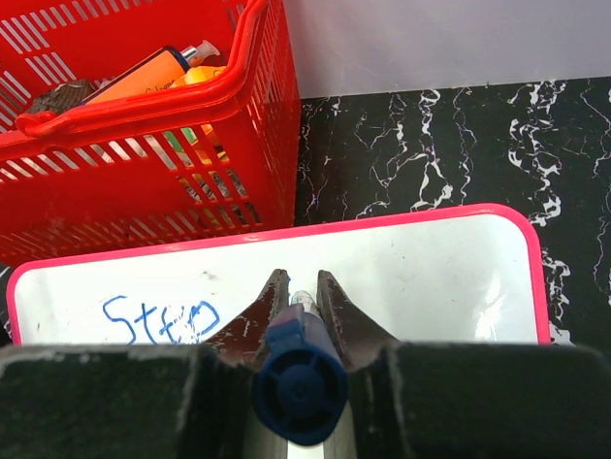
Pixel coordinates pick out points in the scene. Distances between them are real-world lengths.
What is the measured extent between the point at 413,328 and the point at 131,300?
0.590 feet

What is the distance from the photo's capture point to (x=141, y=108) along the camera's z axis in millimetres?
240

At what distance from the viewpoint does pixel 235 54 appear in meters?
0.238

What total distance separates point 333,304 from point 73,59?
0.603 meters

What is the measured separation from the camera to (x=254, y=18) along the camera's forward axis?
268 mm

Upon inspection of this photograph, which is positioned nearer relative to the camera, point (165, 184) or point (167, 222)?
point (165, 184)

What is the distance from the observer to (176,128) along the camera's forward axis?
0.830 feet

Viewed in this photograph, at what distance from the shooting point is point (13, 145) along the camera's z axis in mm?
268

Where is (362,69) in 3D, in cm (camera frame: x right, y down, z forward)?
(8.0, -22.6, 53.7)

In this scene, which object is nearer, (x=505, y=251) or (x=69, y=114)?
(x=505, y=251)

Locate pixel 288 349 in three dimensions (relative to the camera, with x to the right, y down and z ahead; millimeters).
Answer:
(-3, 22, 68)

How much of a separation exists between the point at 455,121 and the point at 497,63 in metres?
0.094

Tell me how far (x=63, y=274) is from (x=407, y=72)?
477mm

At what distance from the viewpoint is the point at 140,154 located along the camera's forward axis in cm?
29.6

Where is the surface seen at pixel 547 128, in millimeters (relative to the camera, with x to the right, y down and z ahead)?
(290, -121, 449)

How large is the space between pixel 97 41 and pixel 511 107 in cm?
55.4

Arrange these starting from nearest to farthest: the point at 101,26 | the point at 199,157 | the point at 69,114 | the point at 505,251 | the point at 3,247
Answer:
the point at 505,251
the point at 69,114
the point at 199,157
the point at 3,247
the point at 101,26

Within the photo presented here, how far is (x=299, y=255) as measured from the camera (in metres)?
0.222

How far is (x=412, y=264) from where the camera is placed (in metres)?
0.207

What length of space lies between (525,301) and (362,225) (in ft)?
0.305

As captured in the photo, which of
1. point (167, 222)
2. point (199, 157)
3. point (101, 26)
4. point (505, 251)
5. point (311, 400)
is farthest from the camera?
point (101, 26)

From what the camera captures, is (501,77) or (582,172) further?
(501,77)

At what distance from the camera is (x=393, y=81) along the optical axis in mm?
542
